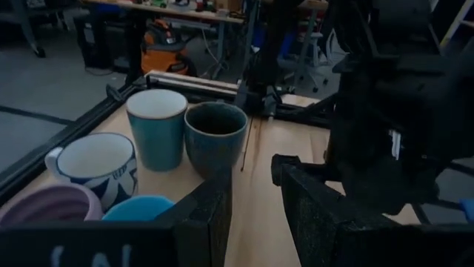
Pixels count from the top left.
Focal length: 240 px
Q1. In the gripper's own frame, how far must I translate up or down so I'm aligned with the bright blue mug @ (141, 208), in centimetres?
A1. Move 10.8 centimetres down.

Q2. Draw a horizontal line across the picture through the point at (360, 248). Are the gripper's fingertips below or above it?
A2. In the picture, the gripper's fingertips are above the point at (360, 248).

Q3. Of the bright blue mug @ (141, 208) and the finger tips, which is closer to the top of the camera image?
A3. The finger tips are nearer the top of the camera image than the bright blue mug @ (141, 208).

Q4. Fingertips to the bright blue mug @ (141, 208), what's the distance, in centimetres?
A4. Something like 19.9 centimetres.

